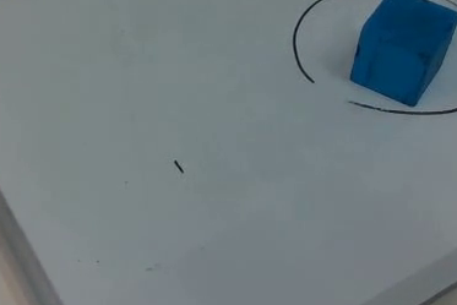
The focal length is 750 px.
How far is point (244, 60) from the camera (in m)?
0.547
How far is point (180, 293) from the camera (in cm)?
42.7
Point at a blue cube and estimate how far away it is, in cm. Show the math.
Pixel: (407, 34)
Opposite edges: (361, 30), (441, 62)
Size in pixels = sqrt((441 - 361)**2 + (62 - 30)**2) = 86 px
Actual size ~ 5.6 cm
Depth = focal length * actual size / size in pixels = 750 * 5.6 / 86 = 48.8 cm
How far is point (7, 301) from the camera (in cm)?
42.6
